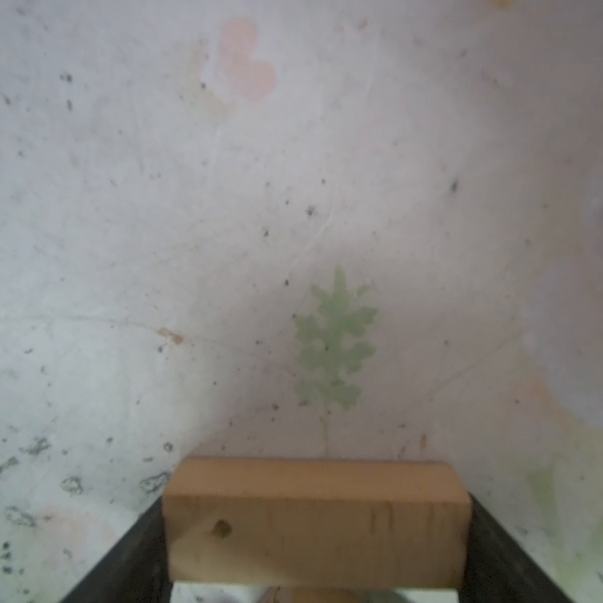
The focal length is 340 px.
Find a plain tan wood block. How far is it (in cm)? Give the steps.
Position in the image: (346, 524)
Edges: (164, 519), (467, 527)
Apparent size = sqrt((467 - 164)^2 + (527 - 519)^2) = 303 px
Real size: about 7.3 cm
Distance = focal length * real size / apparent size = 340 * 7.3 / 303 = 8.2 cm
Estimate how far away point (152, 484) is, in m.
0.10
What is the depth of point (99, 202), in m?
0.08
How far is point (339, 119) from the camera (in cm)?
7.8
